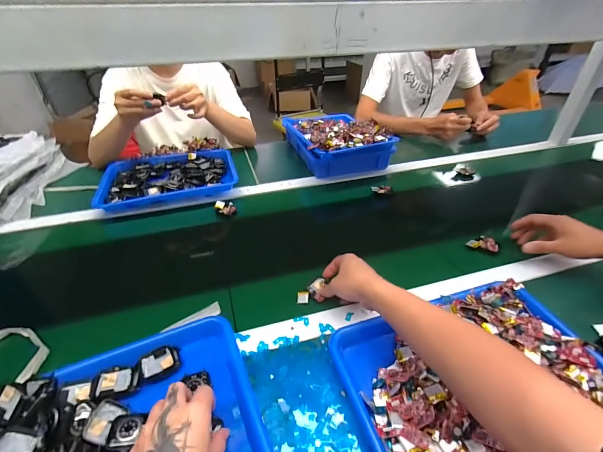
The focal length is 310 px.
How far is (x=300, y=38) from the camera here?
0.26 m

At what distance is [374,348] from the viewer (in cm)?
42.0

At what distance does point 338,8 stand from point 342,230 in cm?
49.2

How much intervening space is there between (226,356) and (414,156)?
2.554ft

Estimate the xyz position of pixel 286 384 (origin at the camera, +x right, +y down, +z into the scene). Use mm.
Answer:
(-20, 206, 400)

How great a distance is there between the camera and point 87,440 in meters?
0.33

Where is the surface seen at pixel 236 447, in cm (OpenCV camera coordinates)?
(-7.2, 24.6, 34.1)

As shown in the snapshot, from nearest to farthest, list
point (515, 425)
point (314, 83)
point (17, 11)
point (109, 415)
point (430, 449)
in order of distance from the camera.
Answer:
point (17, 11)
point (515, 425)
point (430, 449)
point (109, 415)
point (314, 83)

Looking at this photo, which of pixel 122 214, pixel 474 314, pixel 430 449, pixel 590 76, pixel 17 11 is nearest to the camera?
pixel 17 11

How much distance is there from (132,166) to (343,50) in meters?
0.74

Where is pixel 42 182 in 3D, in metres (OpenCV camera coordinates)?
(-0.666, -0.112, 0.790)

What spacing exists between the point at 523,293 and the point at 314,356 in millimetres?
335

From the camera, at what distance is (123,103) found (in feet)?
2.30

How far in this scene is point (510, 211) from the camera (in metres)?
1.13

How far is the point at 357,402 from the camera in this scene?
1.174 ft

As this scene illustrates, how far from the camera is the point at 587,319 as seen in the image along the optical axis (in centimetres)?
52.5

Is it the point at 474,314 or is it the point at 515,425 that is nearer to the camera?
the point at 515,425

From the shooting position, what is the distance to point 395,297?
36.6cm

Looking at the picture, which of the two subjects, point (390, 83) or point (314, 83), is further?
point (314, 83)

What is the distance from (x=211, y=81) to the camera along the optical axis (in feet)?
3.20

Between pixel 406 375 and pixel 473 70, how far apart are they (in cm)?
119.8

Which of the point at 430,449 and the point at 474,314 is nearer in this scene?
the point at 430,449

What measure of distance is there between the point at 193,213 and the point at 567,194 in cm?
118.8
